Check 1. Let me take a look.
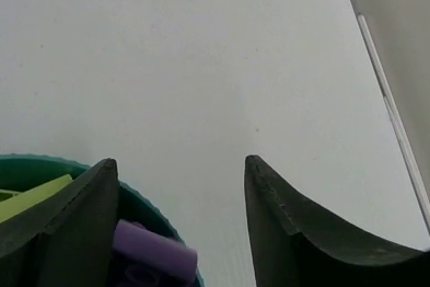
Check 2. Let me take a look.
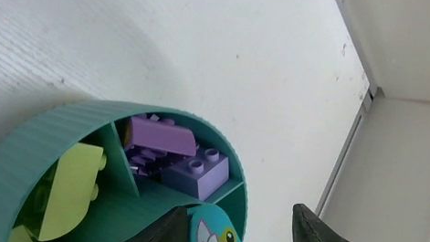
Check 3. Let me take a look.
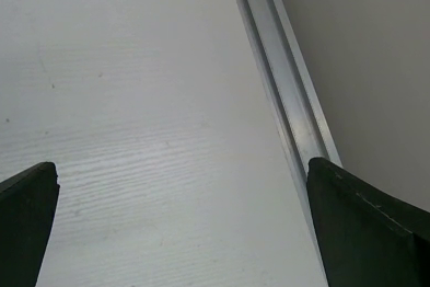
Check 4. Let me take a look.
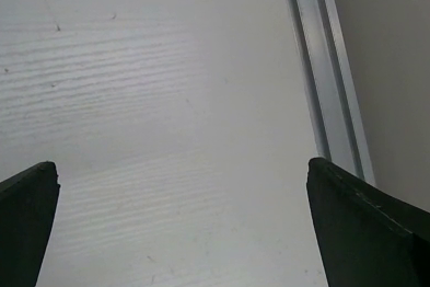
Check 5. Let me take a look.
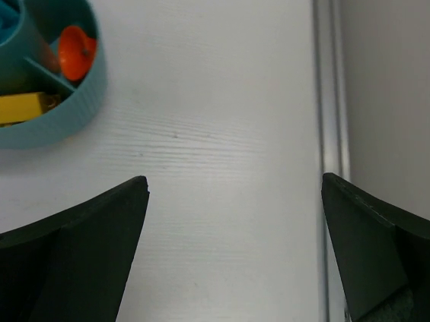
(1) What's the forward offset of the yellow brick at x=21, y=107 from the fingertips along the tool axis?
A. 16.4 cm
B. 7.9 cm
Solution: B
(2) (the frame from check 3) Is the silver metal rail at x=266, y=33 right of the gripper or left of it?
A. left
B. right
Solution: B
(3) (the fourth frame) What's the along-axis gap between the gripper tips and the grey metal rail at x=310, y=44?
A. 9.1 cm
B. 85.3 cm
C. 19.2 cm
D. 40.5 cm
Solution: C
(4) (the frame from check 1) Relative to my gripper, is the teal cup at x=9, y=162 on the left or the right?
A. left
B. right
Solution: A
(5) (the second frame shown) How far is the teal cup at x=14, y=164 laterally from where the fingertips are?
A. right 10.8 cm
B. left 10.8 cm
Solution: B
